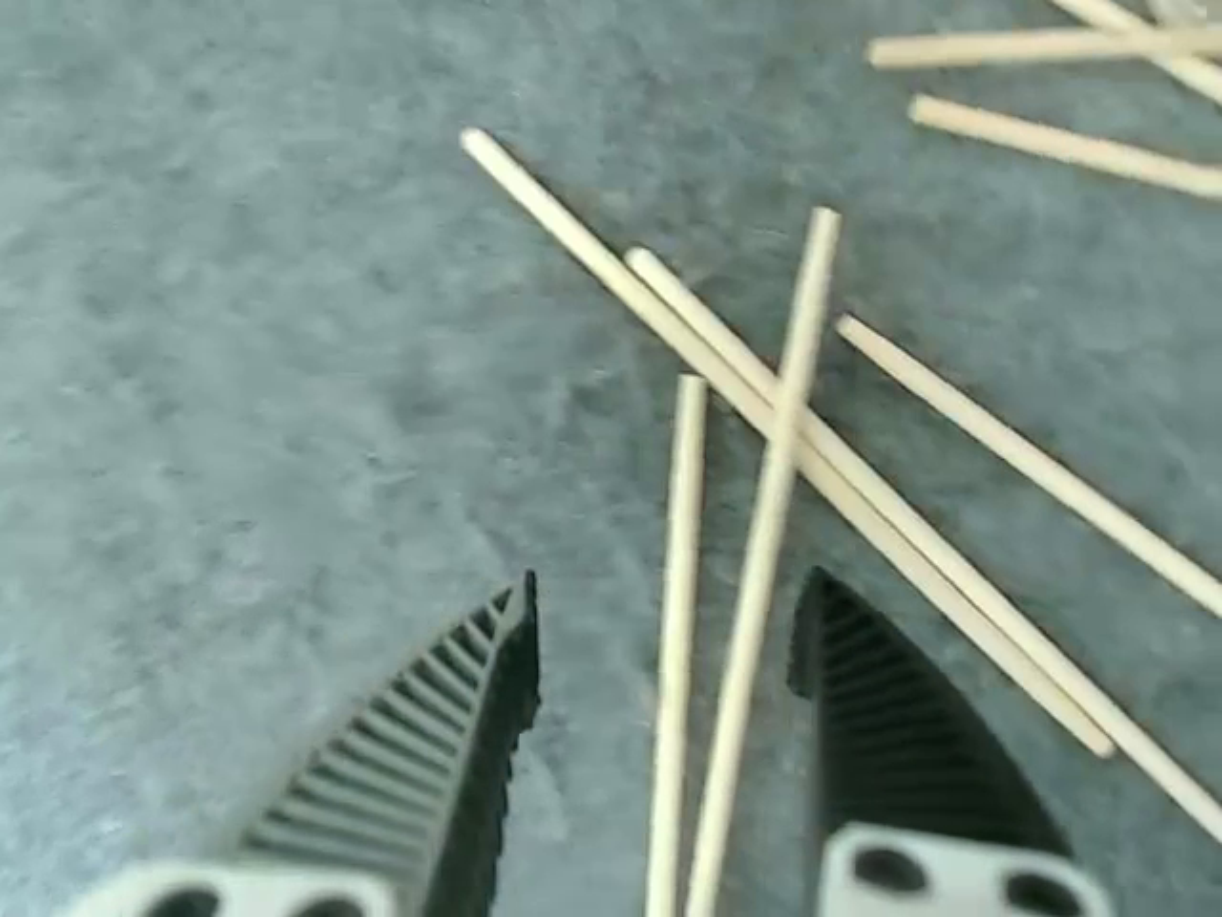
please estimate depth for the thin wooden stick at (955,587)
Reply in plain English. That's 18.6 cm.
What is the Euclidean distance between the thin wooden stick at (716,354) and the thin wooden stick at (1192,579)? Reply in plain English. Approximately 11.1 cm.
